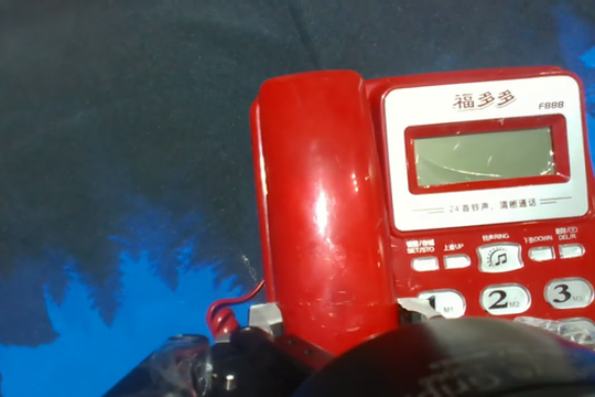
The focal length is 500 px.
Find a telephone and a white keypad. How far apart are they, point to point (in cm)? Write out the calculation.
Telephone: pixel (424, 180), depth ~ 23.6 cm
White keypad: pixel (505, 298), depth ~ 23.2 cm
Difference across the image ~ 6.5 cm
Depth difference = 23.6 - 23.2 = 0.4 cm
Total distance = sqrt(difference across the image**2 + depth difference**2) = sqrt(6.5**2 + 0.4**2) = 6.5 cm
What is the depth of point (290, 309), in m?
0.218
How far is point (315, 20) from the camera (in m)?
0.320
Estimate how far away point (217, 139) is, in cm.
30.1
